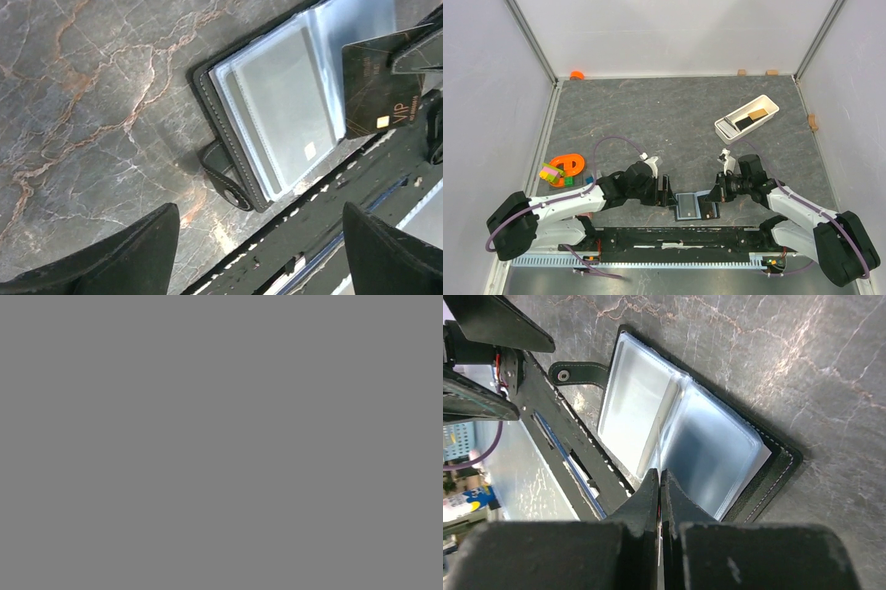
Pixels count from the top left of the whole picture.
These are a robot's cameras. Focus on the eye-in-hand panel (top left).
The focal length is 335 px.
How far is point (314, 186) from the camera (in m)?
0.258
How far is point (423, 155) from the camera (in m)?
0.345
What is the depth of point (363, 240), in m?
0.119
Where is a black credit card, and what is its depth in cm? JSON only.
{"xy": [383, 87], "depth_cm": 21.9}
